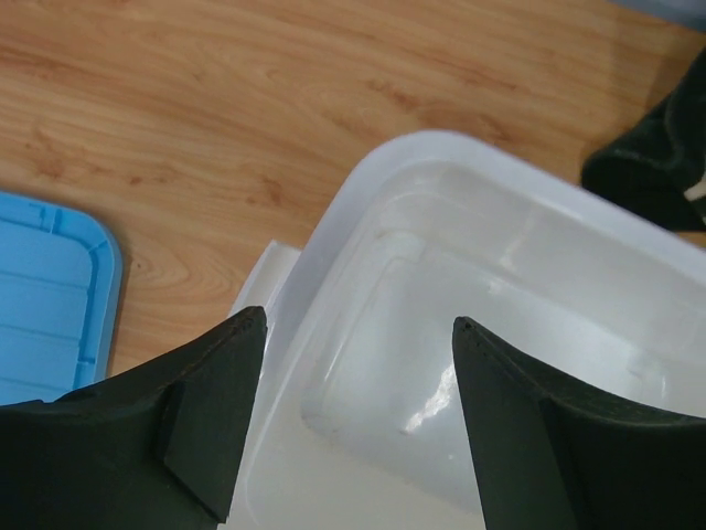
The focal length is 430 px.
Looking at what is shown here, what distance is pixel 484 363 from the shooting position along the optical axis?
110 millimetres

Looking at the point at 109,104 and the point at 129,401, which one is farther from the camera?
the point at 109,104

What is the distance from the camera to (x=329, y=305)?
0.355 metres

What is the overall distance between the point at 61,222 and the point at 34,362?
11.5 centimetres

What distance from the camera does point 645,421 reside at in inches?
2.52

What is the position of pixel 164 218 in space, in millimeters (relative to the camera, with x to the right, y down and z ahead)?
(-160, -42, 353)

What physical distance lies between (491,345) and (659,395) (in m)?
0.344

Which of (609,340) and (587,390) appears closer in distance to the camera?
(587,390)

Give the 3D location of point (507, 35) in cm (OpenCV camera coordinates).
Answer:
(12.5, -19.6, 36.0)

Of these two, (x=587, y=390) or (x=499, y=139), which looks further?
(x=499, y=139)

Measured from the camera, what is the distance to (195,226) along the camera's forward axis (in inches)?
13.91

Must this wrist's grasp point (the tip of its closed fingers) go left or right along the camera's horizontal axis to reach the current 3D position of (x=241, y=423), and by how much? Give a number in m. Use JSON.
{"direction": "left", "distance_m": 0.033}

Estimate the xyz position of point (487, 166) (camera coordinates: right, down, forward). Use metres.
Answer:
(0.053, -0.043, 0.179)

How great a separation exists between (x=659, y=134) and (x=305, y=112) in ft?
0.912

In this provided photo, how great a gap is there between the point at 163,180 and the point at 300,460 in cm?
25.7

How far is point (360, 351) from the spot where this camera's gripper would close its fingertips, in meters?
0.212

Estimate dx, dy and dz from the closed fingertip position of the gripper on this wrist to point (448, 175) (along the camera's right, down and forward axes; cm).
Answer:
(4.0, -6.0, 4.3)

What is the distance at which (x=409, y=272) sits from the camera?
14.07 inches

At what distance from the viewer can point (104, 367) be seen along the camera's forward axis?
346 mm

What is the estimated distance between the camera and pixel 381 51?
1.172 feet

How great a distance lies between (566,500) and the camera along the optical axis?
0.221 feet

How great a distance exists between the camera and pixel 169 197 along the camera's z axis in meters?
0.353

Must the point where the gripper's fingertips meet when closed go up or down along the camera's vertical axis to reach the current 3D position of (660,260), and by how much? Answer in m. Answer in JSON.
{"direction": "up", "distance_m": 0.022}

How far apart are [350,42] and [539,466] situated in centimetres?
36.1

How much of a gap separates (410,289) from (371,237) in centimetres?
5.4
